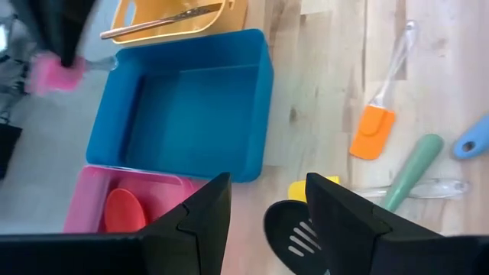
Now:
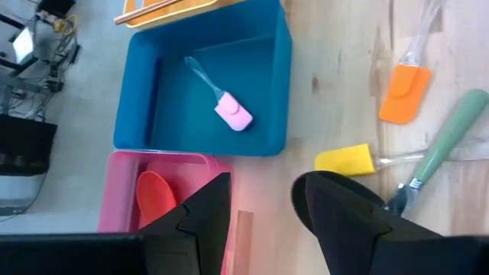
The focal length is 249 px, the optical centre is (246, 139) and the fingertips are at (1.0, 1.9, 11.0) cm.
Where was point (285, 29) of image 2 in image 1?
[268, 61]
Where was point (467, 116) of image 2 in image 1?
[425, 158]
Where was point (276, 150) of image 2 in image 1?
[253, 176]
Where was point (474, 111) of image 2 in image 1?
[431, 153]
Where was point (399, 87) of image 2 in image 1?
[369, 126]
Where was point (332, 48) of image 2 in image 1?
[310, 83]
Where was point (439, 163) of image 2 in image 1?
[403, 197]
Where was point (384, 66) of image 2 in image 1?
[356, 105]
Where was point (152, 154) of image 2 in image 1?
[125, 172]
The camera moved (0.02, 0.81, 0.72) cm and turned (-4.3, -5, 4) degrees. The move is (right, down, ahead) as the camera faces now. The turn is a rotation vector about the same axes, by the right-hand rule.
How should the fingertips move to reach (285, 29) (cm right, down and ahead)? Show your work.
Match in image 1: (268, 61)
Lens distortion: small
Corrected for the turn = (268, 61) rotated by (4.3, 5, -4) degrees = (285, 37)
Disparity in y = 37 - 29 = 8 px, too small to triangulate
Depth ≈ 29.1 cm
Right of the camera ≈ 4.6 cm
Down from the camera ≈ -13.0 cm
From the fingertips = (right, down, depth) - fingertips = (4.6, -13.0, 29.1) - (1.0, 1.9, 11.0) = (3.6, -14.9, 18.1) cm
Between the fingers? no
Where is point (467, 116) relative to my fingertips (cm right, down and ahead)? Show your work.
Match in image 1: (425, 158)
Lens distortion: small
Corrected for the turn = (425, 158) rotated by (4.3, 5, -4) degrees = (460, 126)
Disparity in y = 126 - 116 = 10 px
Pixels from centre = 126 - 139 = -13 px
Depth = (focal length × move down - pixels from centre × move ahead) / disparity = (249 × 0.81 - (-13) × 0.72) / 10 = (201.69 - (-9.36)) / 10 = 211.05 / 10 = 21.1 cm
Right of the camera ≈ 19.0 cm
Down from the camera ≈ -2.0 cm
From the fingertips = (right, down, depth) - fingertips = (19.0, -2.0, 21.1) - (1.0, 1.9, 11.0) = (18.0, -3.9, 10.1) cm
Between the fingers? no
